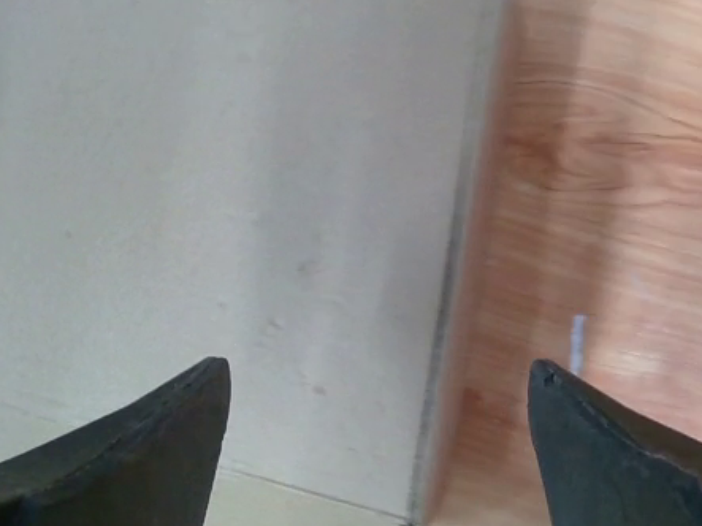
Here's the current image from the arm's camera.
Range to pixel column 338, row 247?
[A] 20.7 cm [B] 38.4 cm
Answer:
[A] 20.7 cm
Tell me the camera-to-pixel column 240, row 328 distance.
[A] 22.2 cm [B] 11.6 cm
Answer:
[A] 22.2 cm
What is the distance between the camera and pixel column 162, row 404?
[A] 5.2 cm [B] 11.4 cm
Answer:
[B] 11.4 cm
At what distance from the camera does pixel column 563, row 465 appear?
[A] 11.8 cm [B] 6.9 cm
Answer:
[A] 11.8 cm
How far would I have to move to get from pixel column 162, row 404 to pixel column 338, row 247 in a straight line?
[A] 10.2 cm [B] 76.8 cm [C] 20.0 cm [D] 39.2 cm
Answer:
[A] 10.2 cm
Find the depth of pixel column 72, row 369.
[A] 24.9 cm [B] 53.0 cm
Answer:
[A] 24.9 cm
